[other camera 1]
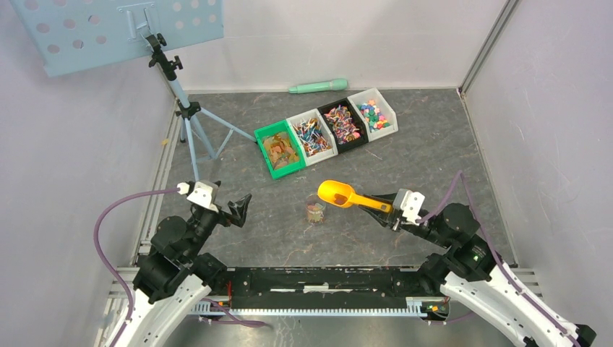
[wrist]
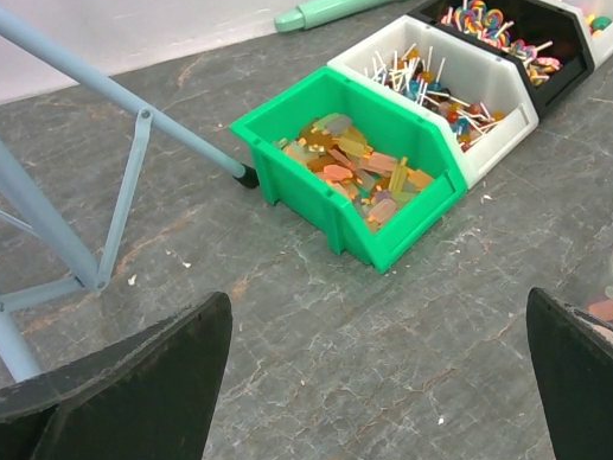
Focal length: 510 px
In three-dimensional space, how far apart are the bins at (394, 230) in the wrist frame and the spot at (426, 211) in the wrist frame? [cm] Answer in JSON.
{"estimate_cm": 3.7}
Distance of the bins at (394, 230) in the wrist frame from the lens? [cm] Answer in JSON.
{"estimate_cm": 41.4}
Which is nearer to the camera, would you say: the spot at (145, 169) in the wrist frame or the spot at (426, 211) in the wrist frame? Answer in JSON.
{"estimate": "spot at (426, 211) in the wrist frame"}
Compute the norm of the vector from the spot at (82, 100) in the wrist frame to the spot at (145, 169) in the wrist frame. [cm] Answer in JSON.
{"estimate_cm": 15.8}
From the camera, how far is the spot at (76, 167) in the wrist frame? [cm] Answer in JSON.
{"estimate_cm": 57.5}
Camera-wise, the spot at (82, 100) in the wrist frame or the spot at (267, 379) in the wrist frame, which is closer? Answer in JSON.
{"estimate": "spot at (267, 379) in the wrist frame"}
